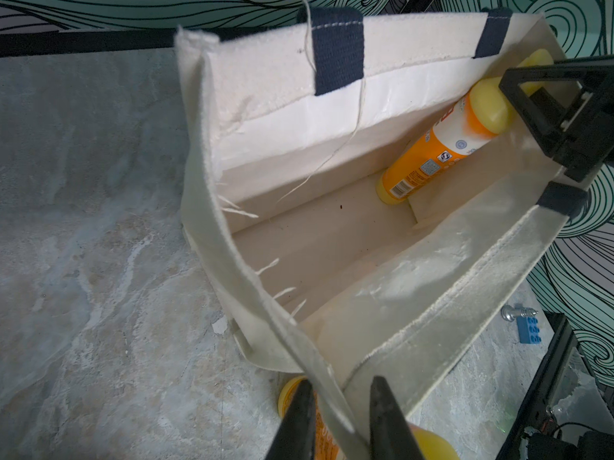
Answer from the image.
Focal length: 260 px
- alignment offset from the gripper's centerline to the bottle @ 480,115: Right by 13.4 centimeters and up by 7.3 centimeters.
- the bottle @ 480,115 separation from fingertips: 25.7 centimeters.
